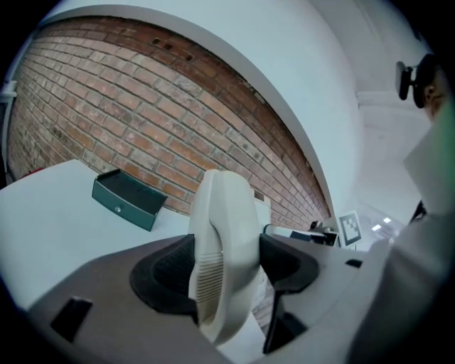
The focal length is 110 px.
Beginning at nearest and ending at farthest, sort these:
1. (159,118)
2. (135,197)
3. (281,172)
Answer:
(135,197) < (159,118) < (281,172)

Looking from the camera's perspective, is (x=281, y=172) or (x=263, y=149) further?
(x=281, y=172)

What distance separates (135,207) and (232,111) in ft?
1.733

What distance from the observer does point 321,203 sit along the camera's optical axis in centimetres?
111.4

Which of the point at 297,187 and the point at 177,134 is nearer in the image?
the point at 177,134

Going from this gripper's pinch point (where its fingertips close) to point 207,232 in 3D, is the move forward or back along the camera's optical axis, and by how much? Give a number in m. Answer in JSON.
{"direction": "back", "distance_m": 0.022}

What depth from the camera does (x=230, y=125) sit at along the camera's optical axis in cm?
45.3

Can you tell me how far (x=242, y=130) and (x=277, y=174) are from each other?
0.358m

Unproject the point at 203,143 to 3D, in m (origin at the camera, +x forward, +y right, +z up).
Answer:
(0.442, -0.104, 0.165)

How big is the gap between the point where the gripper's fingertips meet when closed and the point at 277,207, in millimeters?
766

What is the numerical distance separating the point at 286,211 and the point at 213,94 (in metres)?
0.941

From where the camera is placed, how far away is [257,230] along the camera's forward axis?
8.9 centimetres

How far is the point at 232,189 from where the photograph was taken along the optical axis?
96 mm

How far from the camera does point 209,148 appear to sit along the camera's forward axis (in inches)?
18.00

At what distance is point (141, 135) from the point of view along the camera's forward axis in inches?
13.52

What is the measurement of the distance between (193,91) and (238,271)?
1.791 ft

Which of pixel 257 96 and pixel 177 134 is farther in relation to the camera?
pixel 257 96

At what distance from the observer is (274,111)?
0.495 m

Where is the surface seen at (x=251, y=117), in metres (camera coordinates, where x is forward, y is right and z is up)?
(0.470, 0.117, 0.318)

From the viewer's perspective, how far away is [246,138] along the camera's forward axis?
49.9cm

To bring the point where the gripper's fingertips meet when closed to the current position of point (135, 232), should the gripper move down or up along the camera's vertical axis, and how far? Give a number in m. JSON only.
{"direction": "down", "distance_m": 0.105}

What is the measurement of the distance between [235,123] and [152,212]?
48.7 centimetres

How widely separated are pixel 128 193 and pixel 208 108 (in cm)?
45.0

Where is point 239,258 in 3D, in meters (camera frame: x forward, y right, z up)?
(0.072, 0.009, -0.059)

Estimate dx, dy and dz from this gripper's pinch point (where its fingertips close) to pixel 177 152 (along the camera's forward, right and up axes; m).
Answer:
(0.308, -0.213, 0.175)

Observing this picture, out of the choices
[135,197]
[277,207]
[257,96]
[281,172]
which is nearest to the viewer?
[135,197]

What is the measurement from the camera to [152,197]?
36.3cm
